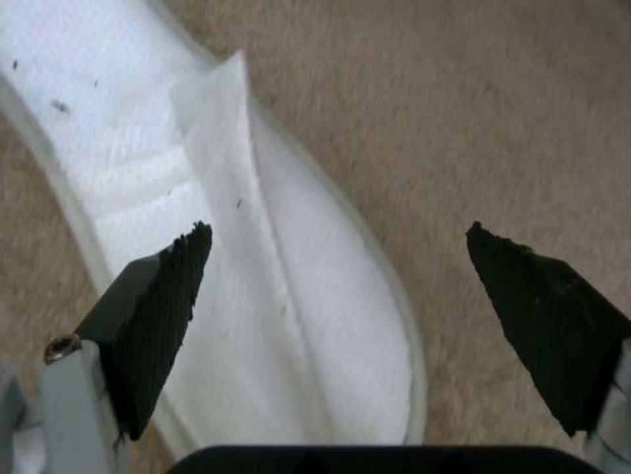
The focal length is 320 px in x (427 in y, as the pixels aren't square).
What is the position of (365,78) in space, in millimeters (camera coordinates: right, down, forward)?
(33, -80, 213)

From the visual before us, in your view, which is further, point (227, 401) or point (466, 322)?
point (466, 322)

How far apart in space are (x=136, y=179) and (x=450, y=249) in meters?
0.17

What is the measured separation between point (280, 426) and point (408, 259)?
96 millimetres

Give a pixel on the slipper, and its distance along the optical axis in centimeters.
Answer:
[263, 277], 15.3 centimeters

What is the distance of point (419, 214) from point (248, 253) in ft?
0.34

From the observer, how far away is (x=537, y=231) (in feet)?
0.68

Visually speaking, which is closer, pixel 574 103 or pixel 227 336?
pixel 227 336

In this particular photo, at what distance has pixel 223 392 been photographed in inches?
5.44

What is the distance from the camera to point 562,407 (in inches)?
3.19

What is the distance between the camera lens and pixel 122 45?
17.0 cm

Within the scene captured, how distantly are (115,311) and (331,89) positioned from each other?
6.45 inches

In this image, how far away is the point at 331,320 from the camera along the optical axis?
0.512 ft

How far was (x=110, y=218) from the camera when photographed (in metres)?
0.15

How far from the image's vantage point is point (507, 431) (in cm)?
16.5

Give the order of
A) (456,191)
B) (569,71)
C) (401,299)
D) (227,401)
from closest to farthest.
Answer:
(227,401)
(401,299)
(456,191)
(569,71)

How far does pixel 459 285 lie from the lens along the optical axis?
183 mm

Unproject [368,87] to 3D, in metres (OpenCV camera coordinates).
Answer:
(0.034, -0.075, 0.211)
